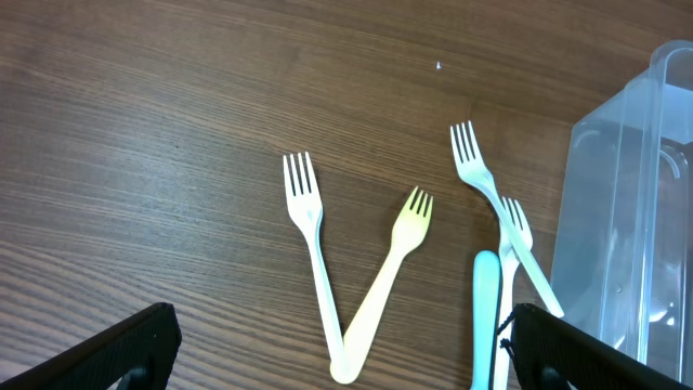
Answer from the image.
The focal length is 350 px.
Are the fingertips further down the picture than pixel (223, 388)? No.
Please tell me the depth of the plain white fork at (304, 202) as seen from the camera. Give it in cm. 27.5 centimetres.
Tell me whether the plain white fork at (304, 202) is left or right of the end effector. Left.
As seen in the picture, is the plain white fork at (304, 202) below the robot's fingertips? No.
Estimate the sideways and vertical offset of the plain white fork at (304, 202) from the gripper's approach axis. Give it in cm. 3.3 centimetres to the left and 5.3 centimetres down.
